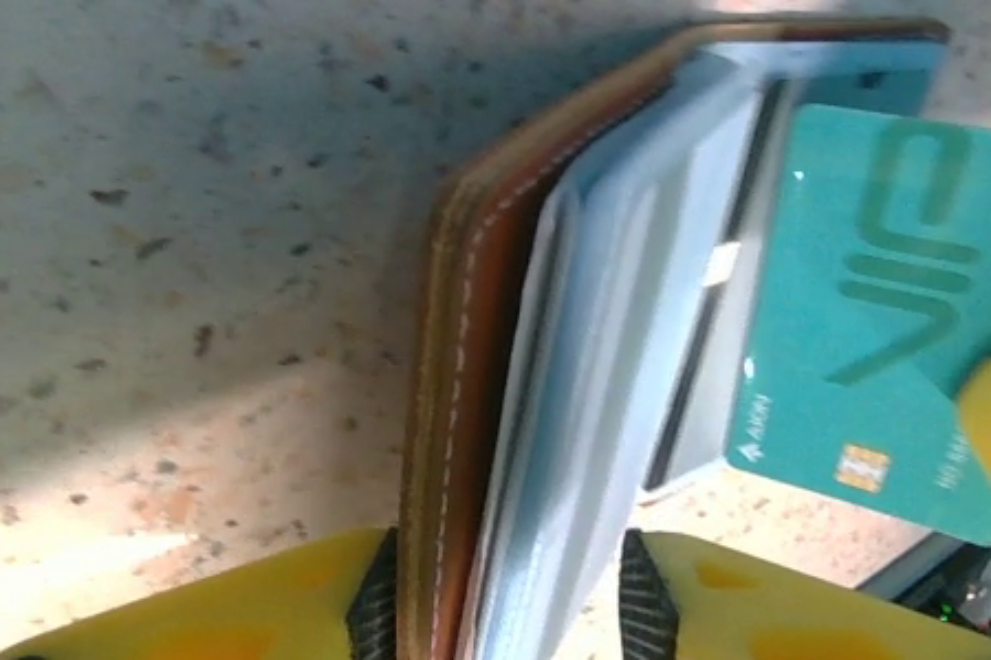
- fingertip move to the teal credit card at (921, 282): Right by 7 cm; up by 0 cm; forward by 6 cm.
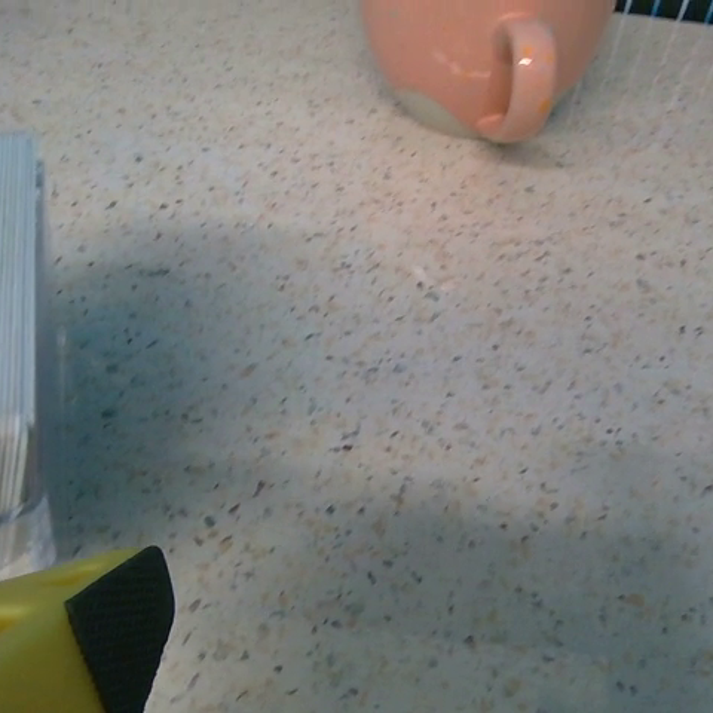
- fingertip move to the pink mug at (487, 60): Right by 1 cm; up by 8 cm; forward by 19 cm.
